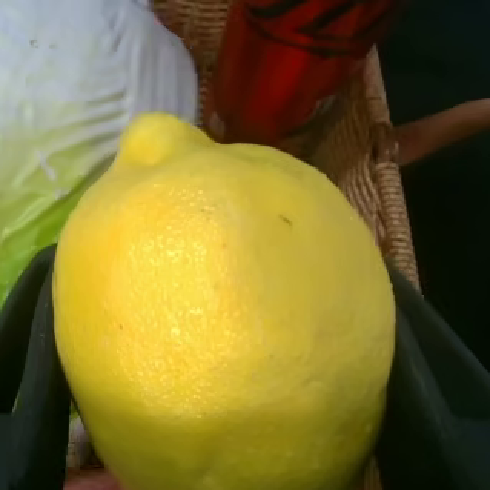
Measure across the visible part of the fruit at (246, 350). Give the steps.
Real span ~ 6.4 cm
Endpoints: (54, 289), (383, 394)
Span in pixels = sqrt((383 - 54)**2 + (394 - 289)**2) = 345 px
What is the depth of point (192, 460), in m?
0.082
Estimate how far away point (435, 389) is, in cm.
8.9
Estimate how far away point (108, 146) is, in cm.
13.9
